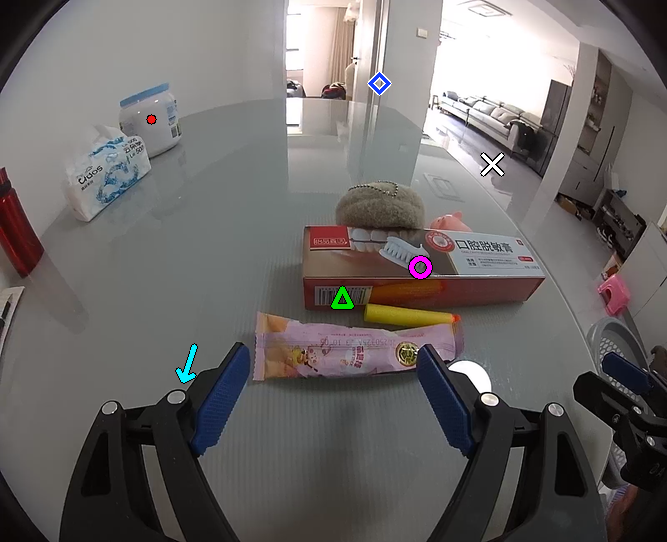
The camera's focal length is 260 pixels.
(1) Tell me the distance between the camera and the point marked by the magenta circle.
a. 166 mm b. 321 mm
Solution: a.
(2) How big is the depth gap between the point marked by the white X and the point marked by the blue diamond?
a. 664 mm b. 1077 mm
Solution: b.
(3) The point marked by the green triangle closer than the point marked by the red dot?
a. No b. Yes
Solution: b.
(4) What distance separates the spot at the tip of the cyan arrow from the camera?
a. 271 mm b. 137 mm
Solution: b.
